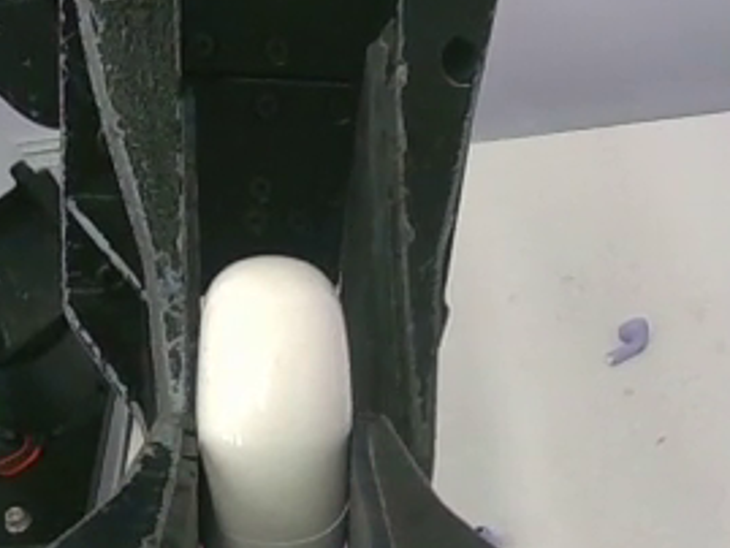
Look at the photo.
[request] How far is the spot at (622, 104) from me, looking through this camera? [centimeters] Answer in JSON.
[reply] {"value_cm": 84.3}
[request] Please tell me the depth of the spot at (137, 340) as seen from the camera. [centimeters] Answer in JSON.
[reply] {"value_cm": 20.4}
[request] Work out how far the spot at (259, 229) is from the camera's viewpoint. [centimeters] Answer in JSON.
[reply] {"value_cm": 22.2}
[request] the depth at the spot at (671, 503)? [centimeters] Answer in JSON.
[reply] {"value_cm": 49.5}
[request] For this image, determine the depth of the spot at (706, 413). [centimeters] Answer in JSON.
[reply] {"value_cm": 53.6}
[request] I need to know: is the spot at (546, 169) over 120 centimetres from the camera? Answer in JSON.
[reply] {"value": false}
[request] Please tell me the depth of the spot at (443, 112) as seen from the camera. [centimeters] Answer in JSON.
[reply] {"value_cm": 19.0}
